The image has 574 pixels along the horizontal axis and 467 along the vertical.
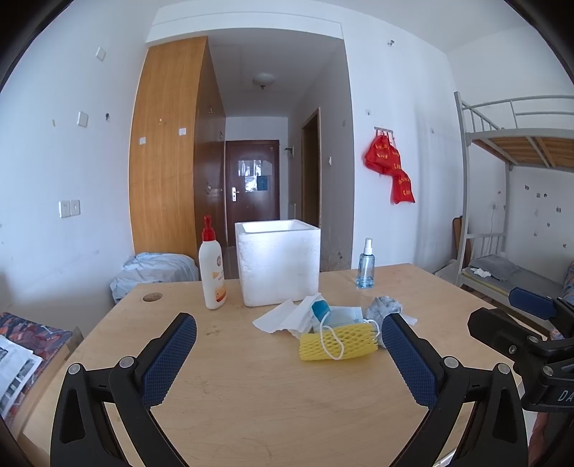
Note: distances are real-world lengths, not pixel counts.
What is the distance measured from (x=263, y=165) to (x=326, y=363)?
13.425ft

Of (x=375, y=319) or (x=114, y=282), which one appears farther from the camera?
(x=114, y=282)

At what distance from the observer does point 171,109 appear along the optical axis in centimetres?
132.8

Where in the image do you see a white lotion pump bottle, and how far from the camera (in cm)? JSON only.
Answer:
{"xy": [212, 272], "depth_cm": 43.1}

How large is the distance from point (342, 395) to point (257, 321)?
0.707 feet

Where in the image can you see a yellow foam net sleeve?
(335,347)

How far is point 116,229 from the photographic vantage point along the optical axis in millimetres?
1247

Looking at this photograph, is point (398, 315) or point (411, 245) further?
point (411, 245)

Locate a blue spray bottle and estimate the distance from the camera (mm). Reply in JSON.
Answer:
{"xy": [365, 268], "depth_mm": 541}

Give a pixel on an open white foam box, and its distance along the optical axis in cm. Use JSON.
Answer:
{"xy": [278, 262], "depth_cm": 45.1}

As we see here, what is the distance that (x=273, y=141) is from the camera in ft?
12.701

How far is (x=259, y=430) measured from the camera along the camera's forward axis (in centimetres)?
17.9

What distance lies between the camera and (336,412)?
201 mm

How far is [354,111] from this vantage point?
1.507 metres

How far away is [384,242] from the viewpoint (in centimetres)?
183.6

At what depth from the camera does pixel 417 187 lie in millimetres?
1775

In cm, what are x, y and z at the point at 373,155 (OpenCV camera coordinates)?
(66.9, -74.3, 153.3)

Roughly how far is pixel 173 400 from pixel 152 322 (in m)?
0.225

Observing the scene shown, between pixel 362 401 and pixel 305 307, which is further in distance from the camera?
pixel 305 307

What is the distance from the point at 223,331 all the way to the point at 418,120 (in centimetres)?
235.2

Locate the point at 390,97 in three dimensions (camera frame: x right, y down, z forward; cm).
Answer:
(93.8, -140.1, 151.4)

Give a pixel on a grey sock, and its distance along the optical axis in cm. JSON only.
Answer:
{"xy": [386, 306], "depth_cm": 38.6}
